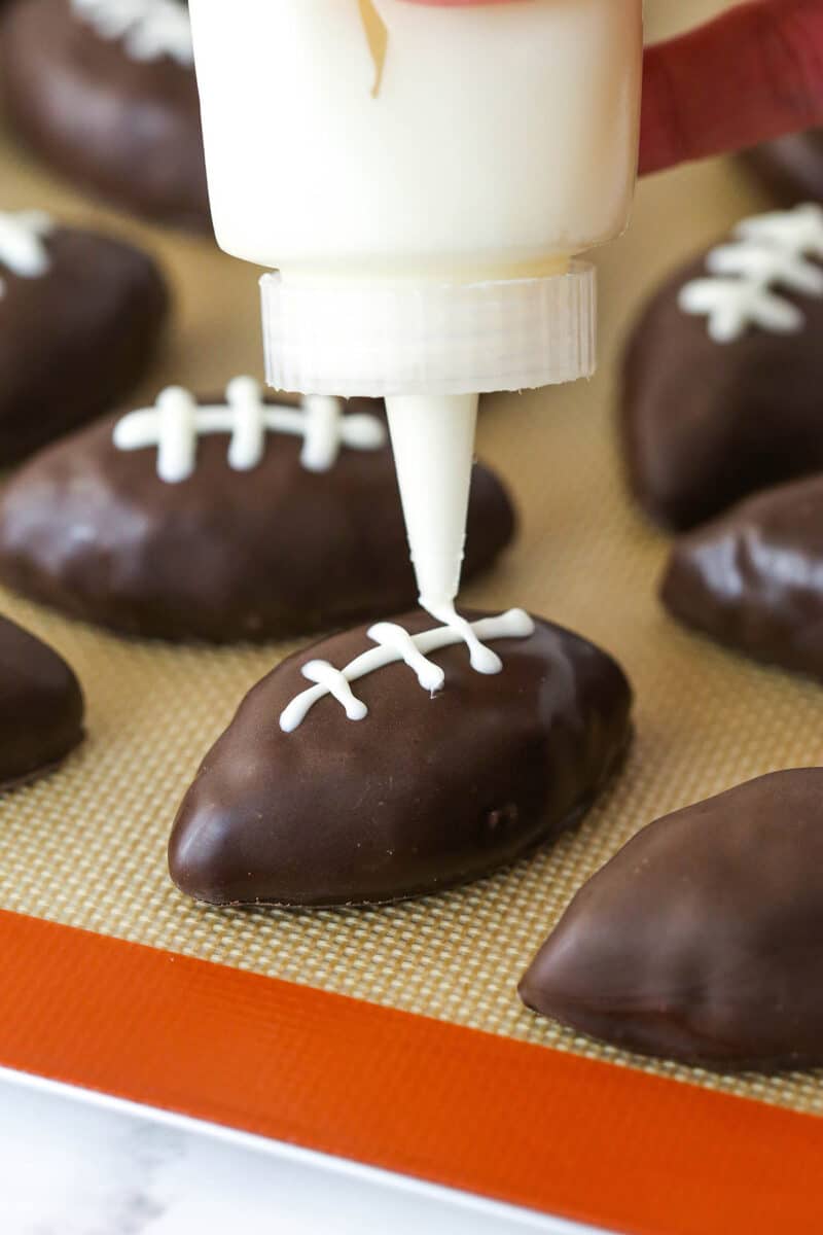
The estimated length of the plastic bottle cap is 1.4 in.
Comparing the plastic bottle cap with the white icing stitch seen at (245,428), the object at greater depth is the white icing stitch.
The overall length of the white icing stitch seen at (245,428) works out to 1.5 in.
